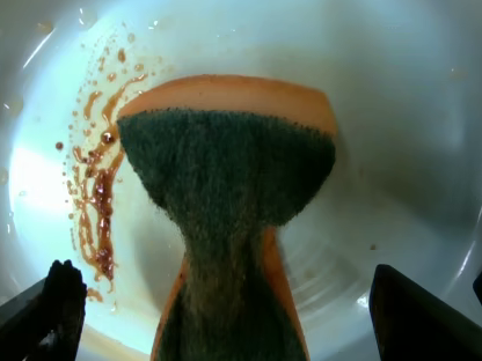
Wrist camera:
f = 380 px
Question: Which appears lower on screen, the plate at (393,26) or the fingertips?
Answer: the fingertips

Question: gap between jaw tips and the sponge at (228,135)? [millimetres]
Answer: about 39 millimetres

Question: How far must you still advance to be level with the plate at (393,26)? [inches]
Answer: about 1.7 inches

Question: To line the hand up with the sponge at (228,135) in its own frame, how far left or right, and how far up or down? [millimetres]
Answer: right: 1 millimetre, then up: 37 millimetres

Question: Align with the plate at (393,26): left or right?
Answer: right

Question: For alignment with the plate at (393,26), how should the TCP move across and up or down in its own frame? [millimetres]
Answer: right: 49 millimetres and up: 58 millimetres

